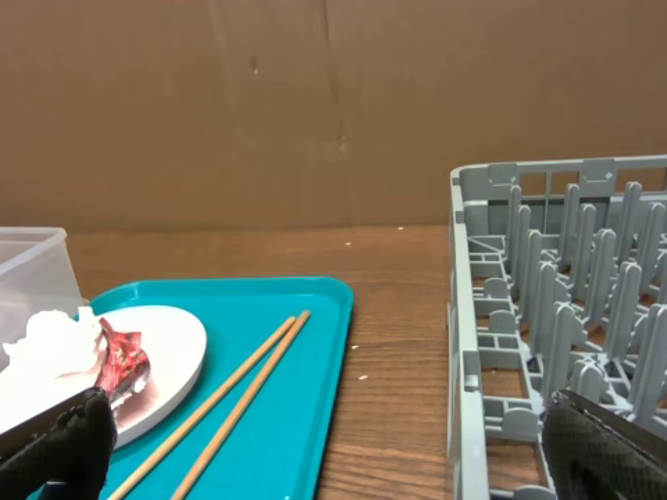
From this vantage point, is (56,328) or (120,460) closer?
(120,460)

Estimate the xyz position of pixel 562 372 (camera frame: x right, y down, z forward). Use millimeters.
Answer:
(140, 76, 278)

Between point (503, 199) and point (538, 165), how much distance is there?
1.95 inches

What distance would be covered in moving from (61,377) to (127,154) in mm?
390

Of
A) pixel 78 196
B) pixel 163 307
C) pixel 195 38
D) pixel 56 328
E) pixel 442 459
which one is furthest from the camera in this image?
pixel 78 196

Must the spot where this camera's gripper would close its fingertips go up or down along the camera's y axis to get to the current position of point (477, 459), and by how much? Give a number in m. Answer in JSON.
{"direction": "down", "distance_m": 0.044}

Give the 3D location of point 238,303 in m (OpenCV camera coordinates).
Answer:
(-0.103, 0.057, 0.484)

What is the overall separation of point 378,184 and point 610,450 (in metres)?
0.546

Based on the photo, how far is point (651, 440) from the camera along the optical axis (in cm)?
7.0

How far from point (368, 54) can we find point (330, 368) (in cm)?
37.3

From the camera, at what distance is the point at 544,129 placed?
53.5 centimetres

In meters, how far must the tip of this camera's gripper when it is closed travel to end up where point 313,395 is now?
0.267

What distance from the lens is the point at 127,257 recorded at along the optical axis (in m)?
0.643

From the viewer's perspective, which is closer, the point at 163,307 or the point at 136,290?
the point at 163,307

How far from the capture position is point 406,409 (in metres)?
0.330

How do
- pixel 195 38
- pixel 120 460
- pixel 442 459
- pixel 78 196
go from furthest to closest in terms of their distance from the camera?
pixel 78 196
pixel 195 38
pixel 120 460
pixel 442 459

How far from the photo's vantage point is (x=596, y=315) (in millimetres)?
379

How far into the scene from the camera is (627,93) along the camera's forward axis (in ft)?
1.642

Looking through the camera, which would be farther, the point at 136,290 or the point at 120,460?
the point at 136,290

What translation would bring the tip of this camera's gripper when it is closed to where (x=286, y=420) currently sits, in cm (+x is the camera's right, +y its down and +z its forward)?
(-3.3, 9.0, 23.5)

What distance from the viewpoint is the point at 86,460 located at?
0.084 meters

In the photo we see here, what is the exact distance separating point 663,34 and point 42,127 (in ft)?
2.723

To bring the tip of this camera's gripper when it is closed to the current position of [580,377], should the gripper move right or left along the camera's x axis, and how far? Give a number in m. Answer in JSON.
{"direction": "right", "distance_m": 0.121}

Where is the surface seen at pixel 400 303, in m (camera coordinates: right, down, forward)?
(0.067, 0.054, 0.456)

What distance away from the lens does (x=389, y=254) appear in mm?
552

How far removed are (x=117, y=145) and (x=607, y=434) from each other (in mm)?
726

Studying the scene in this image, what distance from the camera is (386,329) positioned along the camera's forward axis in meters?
0.420
